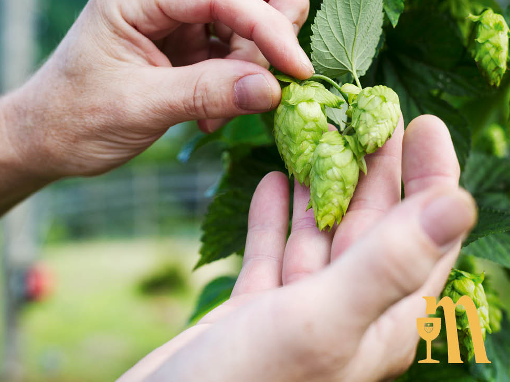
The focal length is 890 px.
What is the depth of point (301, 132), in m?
0.465
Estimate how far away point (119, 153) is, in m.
0.630
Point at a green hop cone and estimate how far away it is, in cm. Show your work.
Position in the image: (301, 126)
Edges: (292, 174), (310, 81)
Apparent size = sqrt((310 - 292)^2 + (174 - 81)^2) = 95 px
True size ≈ 5.0 cm
Depth = focal length * true size / apparent size = 890 * 5.0 / 95 = 46.8 cm
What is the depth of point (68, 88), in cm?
60.0
